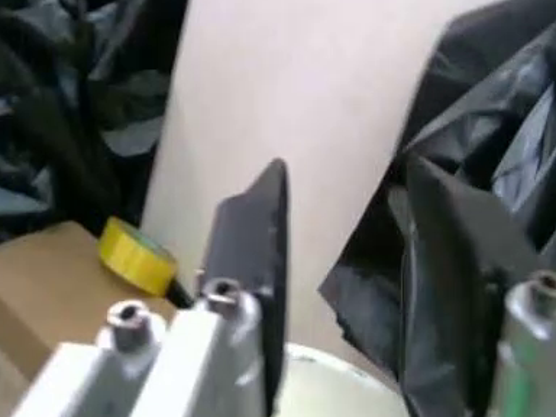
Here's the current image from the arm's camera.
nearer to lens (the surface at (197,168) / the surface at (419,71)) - the surface at (419,71)
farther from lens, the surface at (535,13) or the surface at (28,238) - the surface at (28,238)
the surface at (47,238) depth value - 738 mm
